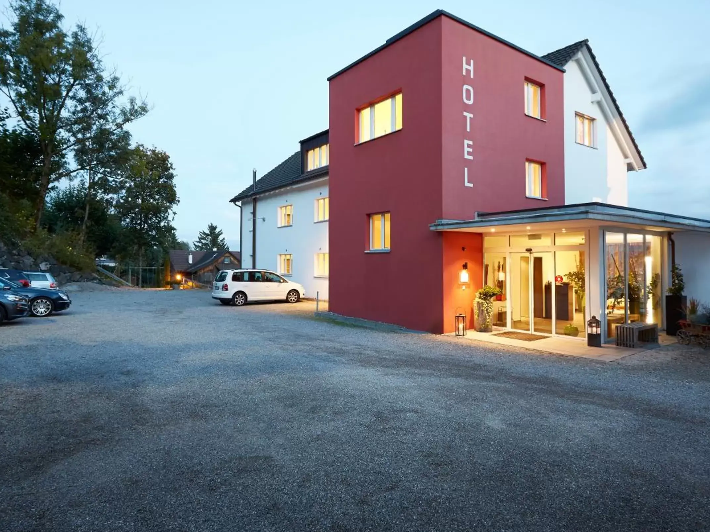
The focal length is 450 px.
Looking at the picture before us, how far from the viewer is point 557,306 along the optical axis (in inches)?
457

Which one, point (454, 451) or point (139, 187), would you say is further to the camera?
point (139, 187)

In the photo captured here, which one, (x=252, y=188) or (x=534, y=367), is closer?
(x=534, y=367)

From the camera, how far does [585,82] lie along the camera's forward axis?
1754 centimetres

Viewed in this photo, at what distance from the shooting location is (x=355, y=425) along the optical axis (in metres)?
4.75

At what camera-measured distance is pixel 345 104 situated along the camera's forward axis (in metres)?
15.2

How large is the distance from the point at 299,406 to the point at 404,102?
10092mm

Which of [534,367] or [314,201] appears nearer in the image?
[534,367]

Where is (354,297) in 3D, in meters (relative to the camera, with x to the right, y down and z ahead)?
(-0.03, 1.04, 14.73)

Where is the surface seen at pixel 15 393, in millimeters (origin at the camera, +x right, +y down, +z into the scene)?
(-4419, 1653, 5827)

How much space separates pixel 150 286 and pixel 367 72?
33974 mm

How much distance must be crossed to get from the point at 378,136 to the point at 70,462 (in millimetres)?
12169

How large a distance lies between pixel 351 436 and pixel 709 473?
309 cm

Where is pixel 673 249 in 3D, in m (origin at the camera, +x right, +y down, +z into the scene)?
(9.14, -0.49, 12.80)

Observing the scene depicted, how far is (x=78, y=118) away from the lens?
27.7 m

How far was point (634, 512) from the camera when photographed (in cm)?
315

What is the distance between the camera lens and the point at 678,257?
1289 cm

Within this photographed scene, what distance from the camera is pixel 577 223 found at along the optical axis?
9697 millimetres

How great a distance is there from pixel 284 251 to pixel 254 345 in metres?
14.8

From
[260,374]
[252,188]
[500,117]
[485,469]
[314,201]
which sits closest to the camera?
[485,469]

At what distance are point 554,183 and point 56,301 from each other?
17.0m

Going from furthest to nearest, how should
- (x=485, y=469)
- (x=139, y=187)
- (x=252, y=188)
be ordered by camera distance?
1. (x=139, y=187)
2. (x=252, y=188)
3. (x=485, y=469)

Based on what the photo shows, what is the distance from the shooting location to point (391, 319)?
13219 mm
